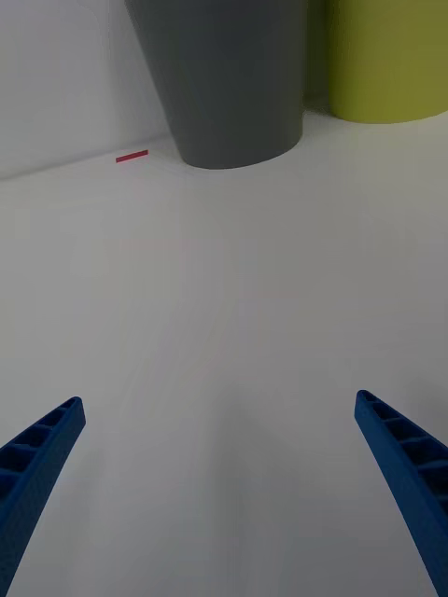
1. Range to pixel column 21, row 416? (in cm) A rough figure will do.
22 centimeters
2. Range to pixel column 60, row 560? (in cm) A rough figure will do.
16 centimeters
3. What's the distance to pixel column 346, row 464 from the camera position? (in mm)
163 millimeters
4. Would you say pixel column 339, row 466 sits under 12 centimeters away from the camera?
no
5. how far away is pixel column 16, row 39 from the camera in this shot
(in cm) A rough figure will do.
43 centimeters
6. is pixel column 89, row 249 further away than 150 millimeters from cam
yes
